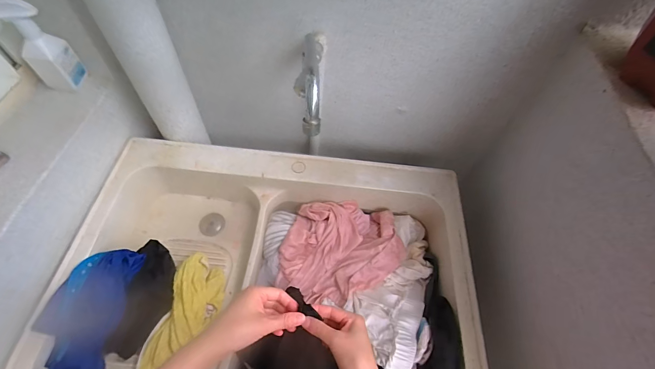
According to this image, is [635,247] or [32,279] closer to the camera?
[635,247]

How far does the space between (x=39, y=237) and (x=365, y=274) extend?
0.665 metres

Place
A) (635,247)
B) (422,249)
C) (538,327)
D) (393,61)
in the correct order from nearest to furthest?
(635,247), (538,327), (393,61), (422,249)

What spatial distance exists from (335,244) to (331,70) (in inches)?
16.08

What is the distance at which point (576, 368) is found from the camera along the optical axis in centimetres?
48.8

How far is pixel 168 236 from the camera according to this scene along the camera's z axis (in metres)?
0.826

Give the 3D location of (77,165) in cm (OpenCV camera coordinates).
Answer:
(-52.9, -3.9, 67.4)

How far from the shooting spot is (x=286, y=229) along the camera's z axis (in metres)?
0.798

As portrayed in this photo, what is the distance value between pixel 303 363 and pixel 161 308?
30.5 cm

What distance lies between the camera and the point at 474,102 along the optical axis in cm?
76.2

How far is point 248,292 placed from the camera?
43.6 centimetres

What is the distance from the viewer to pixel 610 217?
468mm

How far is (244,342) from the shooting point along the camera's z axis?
1.308ft

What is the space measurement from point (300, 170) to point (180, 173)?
0.340 metres

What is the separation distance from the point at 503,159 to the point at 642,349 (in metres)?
0.457

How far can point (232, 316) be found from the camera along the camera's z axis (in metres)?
0.405

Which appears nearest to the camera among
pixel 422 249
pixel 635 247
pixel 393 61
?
pixel 635 247

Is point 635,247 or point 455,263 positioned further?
point 455,263

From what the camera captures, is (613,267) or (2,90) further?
(2,90)

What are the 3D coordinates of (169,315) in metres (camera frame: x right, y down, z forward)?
(-0.306, 0.253, 0.617)

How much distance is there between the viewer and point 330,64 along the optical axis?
2.304 feet

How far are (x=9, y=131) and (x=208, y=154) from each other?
0.380 meters

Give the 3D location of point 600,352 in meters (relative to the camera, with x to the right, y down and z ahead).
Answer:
(0.387, 0.239, 0.453)
